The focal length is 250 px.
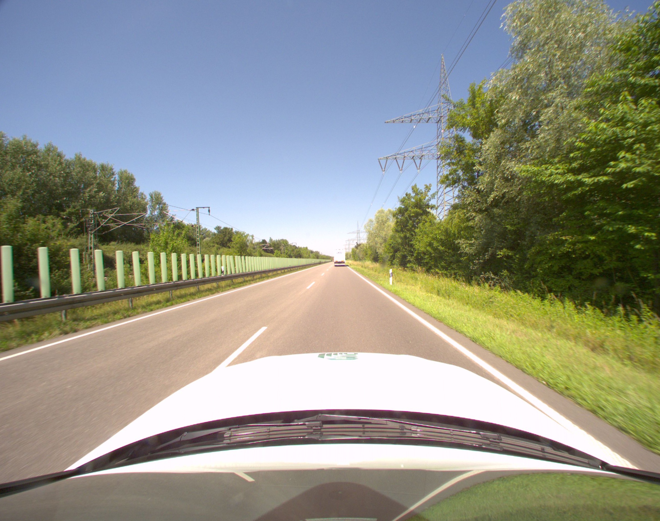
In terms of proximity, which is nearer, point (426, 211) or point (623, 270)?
point (623, 270)

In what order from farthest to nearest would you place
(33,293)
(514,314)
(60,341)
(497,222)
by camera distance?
1. (497,222)
2. (33,293)
3. (514,314)
4. (60,341)

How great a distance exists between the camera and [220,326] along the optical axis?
19.6ft

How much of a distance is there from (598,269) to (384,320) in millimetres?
8039

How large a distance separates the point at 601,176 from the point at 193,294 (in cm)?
1467

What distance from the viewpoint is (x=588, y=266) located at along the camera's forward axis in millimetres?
7558

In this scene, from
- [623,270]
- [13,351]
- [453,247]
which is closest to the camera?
[13,351]

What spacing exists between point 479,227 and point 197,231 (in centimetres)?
2873

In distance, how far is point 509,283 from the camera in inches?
413

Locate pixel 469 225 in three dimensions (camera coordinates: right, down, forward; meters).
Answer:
(6.89, -1.71, 12.58)

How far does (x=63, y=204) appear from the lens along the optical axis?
36.5 metres

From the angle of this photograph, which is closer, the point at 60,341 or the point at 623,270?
the point at 60,341

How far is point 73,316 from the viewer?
21.3 feet

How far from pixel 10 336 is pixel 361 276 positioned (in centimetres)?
1950

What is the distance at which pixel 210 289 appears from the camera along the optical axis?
42.1 ft

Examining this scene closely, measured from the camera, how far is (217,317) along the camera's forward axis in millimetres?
6924

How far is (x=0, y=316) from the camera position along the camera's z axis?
493 cm

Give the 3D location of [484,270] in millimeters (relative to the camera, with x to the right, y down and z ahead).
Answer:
(7958, 570, 13085)

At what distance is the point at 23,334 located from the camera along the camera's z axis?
5.22 meters

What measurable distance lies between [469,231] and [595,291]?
232 inches

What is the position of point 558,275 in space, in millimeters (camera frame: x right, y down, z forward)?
(7964, 592, 8772)

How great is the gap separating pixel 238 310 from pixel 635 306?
11066 mm

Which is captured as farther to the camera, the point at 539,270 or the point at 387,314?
the point at 539,270
